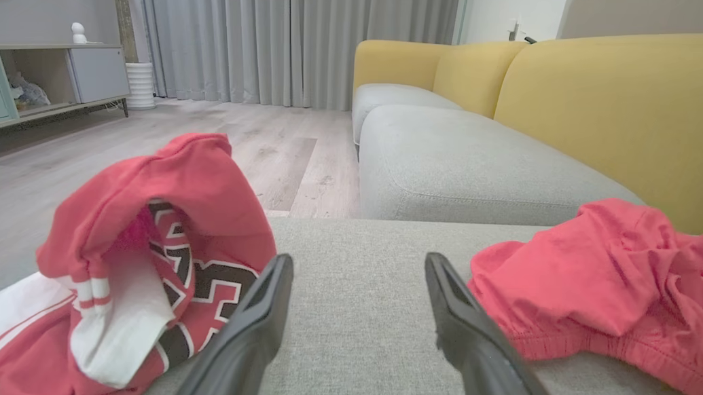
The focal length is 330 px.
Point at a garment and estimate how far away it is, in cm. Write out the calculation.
Position in the image: (155, 252)
Opposite edges: (53, 218), (165, 370)
Span in the image = √((165 - 53)² + (370 - 218)²) = 189 px
Physical span ≈ 10.3 cm
Depth = focal length · physical span / span in the image = 330 · 10.3 / 189 = 18.0 cm
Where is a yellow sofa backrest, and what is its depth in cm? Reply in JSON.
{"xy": [663, 108], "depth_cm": 69.2}
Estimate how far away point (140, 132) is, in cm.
211.4
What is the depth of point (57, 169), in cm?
145.6
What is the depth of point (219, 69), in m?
3.263
